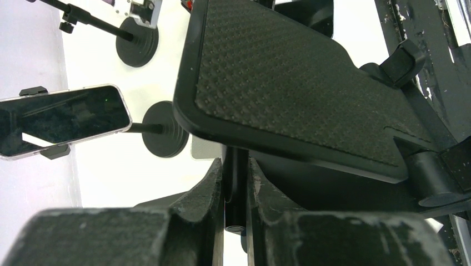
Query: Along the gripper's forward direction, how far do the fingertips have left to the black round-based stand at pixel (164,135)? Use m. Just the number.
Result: 0.212
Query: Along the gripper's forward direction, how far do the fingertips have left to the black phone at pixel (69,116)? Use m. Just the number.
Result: 0.136
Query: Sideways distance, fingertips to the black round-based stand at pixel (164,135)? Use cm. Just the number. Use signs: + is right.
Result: -14.1
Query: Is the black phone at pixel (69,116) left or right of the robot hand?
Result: left
